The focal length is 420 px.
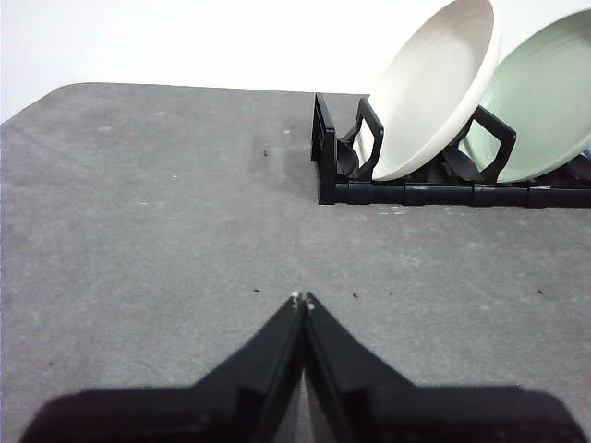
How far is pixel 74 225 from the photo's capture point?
1.194 feet

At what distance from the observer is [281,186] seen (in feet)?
1.46

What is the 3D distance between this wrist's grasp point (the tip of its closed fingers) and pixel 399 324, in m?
0.17

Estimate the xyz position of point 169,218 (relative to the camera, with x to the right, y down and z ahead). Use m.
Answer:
(-0.121, -0.003, 0.382)

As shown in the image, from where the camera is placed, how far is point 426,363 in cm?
26.3

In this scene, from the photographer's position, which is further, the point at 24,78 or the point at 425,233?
the point at 24,78

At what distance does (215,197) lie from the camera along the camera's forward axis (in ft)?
1.37

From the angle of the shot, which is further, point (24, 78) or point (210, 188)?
point (24, 78)

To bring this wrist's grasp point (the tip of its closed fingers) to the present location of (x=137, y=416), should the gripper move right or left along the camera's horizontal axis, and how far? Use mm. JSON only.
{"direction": "left", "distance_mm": 21}

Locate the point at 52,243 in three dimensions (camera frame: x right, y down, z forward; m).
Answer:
(-0.203, 0.017, 0.342)

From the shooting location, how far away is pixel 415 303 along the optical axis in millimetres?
307

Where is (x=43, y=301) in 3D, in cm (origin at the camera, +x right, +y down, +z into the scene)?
(-17.7, 5.4, 28.9)

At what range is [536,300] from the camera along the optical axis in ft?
1.04

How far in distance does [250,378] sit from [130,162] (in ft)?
1.44

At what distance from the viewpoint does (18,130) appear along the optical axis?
52.5cm

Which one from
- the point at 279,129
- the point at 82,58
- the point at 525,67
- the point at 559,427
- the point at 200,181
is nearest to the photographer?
the point at 559,427

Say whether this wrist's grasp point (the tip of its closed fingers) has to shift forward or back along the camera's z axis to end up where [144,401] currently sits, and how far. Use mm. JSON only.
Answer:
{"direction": "back", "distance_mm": 78}

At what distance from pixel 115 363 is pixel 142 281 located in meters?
0.07

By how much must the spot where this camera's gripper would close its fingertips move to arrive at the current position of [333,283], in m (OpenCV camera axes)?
(0.024, 0.020, 0.188)

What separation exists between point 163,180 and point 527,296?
1.157 ft

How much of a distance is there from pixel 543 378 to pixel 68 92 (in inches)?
28.19

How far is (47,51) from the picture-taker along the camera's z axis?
689mm

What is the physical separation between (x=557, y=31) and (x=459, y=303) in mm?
347

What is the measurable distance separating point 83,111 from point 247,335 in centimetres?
48.0

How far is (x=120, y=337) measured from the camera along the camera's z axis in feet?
0.88

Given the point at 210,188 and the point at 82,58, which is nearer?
the point at 210,188

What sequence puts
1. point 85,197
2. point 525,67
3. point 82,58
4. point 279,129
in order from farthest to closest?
point 82,58 → point 279,129 → point 525,67 → point 85,197
